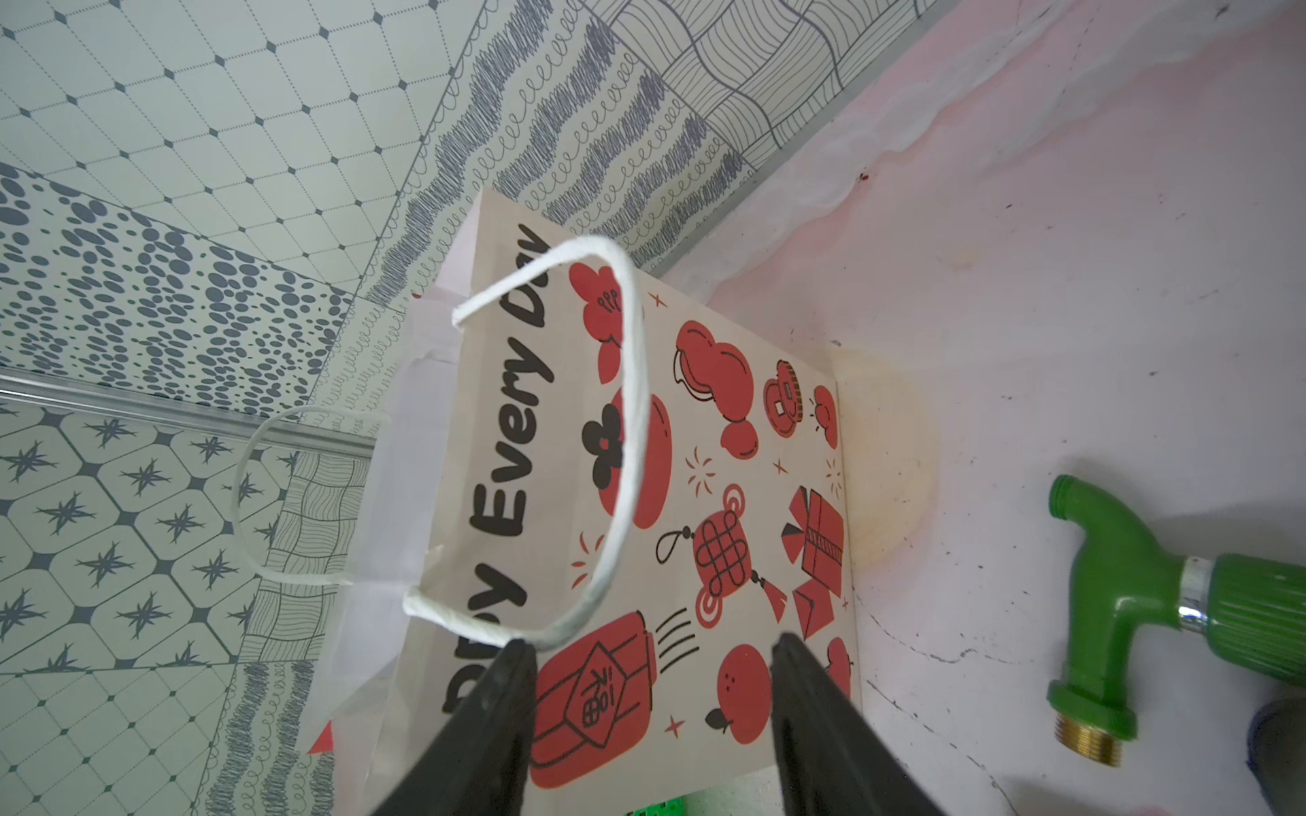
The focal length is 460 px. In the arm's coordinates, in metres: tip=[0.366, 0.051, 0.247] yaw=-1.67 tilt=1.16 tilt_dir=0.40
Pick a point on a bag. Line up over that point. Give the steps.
Bag: pixel (655, 692)
Spot straight below the gripper: (985, 656)
Gap right in the picture ≈ -0.065 m
Gap up in the picture ≈ -0.012 m
Picture right, in the arm's axes = (cos(yaw), sin(yaw)) = (cos(-1.67), sin(-1.67)) = (-0.099, -0.995)
Picture up, in the arm's axes = (-sin(yaw), cos(yaw)) = (0.995, -0.099)
Move = gap right × picture right + gap up × picture up = -0.065 × (-0.099, -0.995) + (-0.012) × (0.995, -0.099) = (-0.006, 0.066) m
Target = tip + move = (0.366, 0.051) + (-0.006, 0.066) = (0.360, 0.117) m
Distance to move = √((-0.006)² + 0.066²) = 0.066 m
Lined up to begin with (within 0.02 m)? 0.066 ≥ 0.02, so no
